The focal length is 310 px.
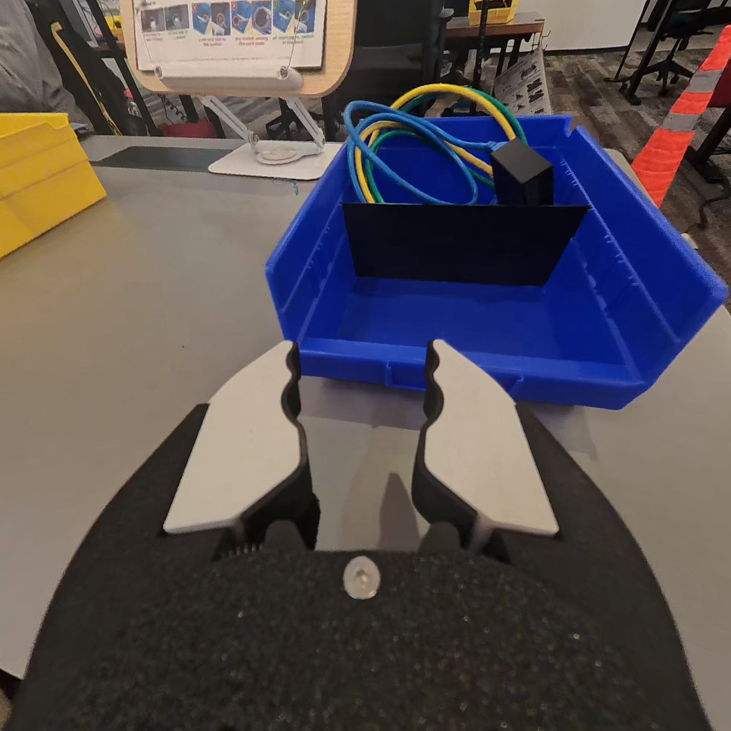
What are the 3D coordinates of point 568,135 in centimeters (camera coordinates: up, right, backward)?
(21.8, 19.3, -29.1)

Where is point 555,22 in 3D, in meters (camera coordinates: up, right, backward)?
(4.465, 2.469, -3.990)

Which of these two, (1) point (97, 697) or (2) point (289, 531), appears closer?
(1) point (97, 697)

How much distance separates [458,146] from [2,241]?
551 mm

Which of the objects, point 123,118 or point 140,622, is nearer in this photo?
point 140,622

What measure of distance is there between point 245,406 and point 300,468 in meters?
0.029

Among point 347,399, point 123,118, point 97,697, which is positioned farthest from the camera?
point 123,118

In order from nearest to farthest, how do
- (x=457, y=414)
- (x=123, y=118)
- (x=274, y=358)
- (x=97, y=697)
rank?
1. (x=97, y=697)
2. (x=457, y=414)
3. (x=274, y=358)
4. (x=123, y=118)

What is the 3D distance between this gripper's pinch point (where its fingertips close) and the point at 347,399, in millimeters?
94

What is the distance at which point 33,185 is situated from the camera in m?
0.398

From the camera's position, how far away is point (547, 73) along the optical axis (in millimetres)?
3901

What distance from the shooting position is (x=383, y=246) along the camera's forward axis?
283 mm

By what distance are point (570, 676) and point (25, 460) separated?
0.313 meters

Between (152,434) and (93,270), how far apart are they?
271mm

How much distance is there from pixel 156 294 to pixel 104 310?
4.9 cm

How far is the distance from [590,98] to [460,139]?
4322 mm

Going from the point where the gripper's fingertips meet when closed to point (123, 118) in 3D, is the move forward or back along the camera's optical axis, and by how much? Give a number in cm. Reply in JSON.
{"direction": "forward", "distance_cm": 104.3}

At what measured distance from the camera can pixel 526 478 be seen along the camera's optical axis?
0.070 m

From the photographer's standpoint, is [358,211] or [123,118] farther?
[123,118]

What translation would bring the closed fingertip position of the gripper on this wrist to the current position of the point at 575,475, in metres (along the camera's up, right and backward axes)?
(-0.035, 0.049, 0.073)

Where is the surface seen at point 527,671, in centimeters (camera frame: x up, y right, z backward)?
(-4.0, 2.1, -4.0)

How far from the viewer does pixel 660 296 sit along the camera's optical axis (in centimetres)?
16.2

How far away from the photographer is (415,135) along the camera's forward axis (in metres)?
0.311

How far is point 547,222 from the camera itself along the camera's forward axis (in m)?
0.242

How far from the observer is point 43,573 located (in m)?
0.168

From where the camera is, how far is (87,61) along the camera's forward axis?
1.079 meters

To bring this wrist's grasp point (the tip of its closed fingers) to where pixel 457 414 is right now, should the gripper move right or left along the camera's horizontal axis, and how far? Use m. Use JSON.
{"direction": "right", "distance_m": 0.027}
